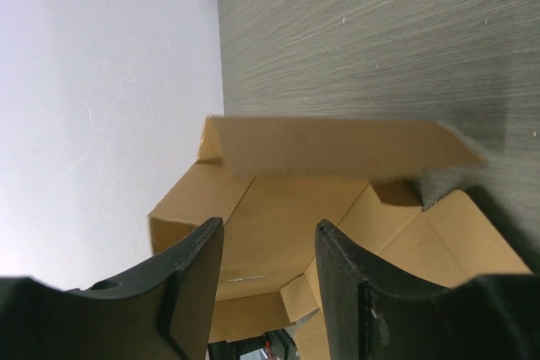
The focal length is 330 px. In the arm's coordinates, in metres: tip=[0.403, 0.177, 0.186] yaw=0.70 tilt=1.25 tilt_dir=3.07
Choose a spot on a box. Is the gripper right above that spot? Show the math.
Box: at (298, 166)
Going straight down, the gripper lands at: (497, 194)
Gap right in the image ≈ -0.020 m
Gap up in the image ≈ 0.023 m
Image right, in the arm's axes = (cos(yaw), sin(yaw)) = (cos(0.70), sin(0.70)) = (0.765, 0.644)
Image up, in the arm's axes = (-sin(yaw), cos(yaw)) = (-0.644, 0.765)
Move = gap right × image right + gap up × image up = -0.020 × (0.765, 0.644) + 0.023 × (-0.644, 0.765) = (-0.030, 0.005) m
Target = tip + move = (0.403, 0.177) + (-0.030, 0.005) = (0.373, 0.182) m
Length of the move = √((-0.030)² + 0.005²) = 0.030 m
Lined up (within 0.02 m)? 0.030 ≥ 0.02, so no
